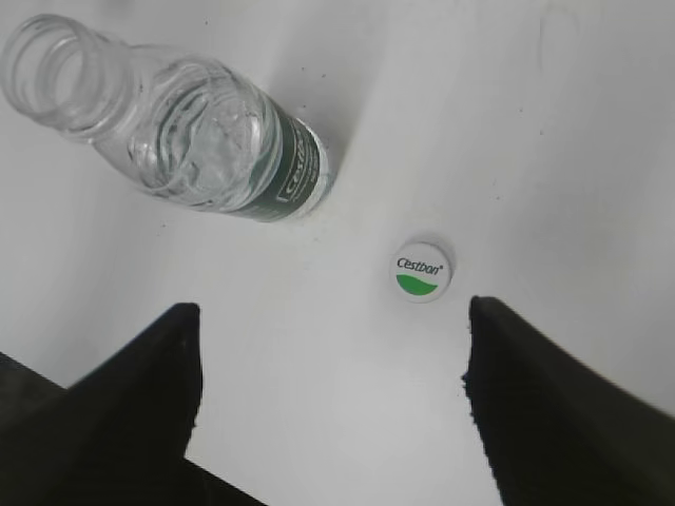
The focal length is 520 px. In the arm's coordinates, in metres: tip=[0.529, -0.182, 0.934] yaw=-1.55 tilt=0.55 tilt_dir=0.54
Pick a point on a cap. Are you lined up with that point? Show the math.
Cap: at (422, 273)
Spot straight below the gripper: (415, 294)
Gap right in the picture ≈ 0.003 m
Gap up in the picture ≈ 0.011 m
Picture right, in the arm's axes = (cos(yaw), sin(yaw)) = (cos(-1.55), sin(-1.55)) = (0.021, -1.000)
Picture up, in the arm's axes = (-sin(yaw), cos(yaw)) = (1.000, 0.021)
Move = gap right · picture right + gap up · picture up = 0.003 · (0.021, -1.000) + 0.011 · (1.000, 0.021) = (0.011, -0.003) m
Goal = tip + move = (0.529, -0.182) + (0.011, -0.003) = (0.540, -0.185) m
Distance to move = √(0.011² + (-0.003)²) = 0.011 m
Lined up (within 0.02 m)? 0.011 < 0.02, so yes
